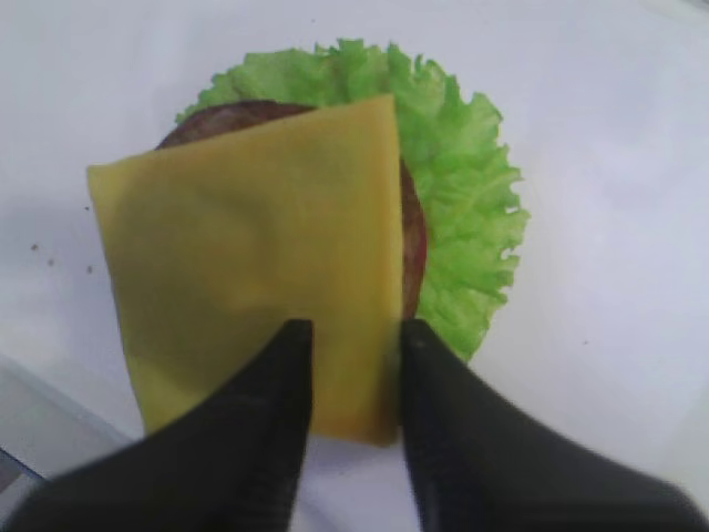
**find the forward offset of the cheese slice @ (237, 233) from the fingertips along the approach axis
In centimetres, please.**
1.6 cm

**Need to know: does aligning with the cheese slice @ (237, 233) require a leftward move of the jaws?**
yes

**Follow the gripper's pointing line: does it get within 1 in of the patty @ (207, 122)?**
no

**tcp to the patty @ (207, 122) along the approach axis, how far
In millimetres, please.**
49 mm

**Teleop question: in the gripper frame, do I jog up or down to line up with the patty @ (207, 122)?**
up

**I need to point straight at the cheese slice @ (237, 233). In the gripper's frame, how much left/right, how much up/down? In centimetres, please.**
2.8 cm left, 2.5 cm up

